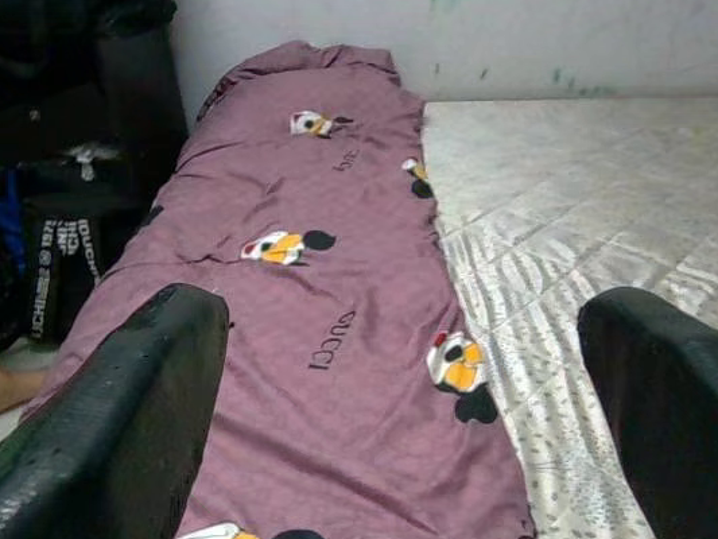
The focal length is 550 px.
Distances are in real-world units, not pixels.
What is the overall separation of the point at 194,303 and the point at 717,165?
3.948 feet

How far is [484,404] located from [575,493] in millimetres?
109

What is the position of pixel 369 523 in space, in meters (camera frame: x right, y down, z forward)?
(0.008, 0.199, 0.427)

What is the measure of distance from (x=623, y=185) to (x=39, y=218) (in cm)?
115.1

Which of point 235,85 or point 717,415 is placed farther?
point 235,85

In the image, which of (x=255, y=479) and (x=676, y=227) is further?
(x=676, y=227)

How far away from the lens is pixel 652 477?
0.081 m

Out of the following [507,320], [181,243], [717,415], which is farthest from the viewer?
[181,243]

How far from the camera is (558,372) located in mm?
596

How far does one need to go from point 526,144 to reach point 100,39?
857 mm

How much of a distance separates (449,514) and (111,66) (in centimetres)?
103.6

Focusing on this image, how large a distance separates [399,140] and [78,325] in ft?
2.220

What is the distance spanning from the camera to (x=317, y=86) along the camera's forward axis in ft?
4.135

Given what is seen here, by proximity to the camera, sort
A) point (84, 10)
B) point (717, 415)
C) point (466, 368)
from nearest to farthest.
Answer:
point (717, 415)
point (466, 368)
point (84, 10)

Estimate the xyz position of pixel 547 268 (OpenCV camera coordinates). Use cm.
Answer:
(26.3, 0.0, 76.2)

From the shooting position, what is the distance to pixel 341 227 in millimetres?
836

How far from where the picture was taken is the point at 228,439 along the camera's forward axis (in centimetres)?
51.0

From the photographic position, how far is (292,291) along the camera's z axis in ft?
2.298

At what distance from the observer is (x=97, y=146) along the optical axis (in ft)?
3.811

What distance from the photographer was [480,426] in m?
0.509

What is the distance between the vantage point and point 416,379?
559 mm

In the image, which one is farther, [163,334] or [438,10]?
[438,10]

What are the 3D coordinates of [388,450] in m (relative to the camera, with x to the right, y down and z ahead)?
(0.027, 0.162, 0.488)
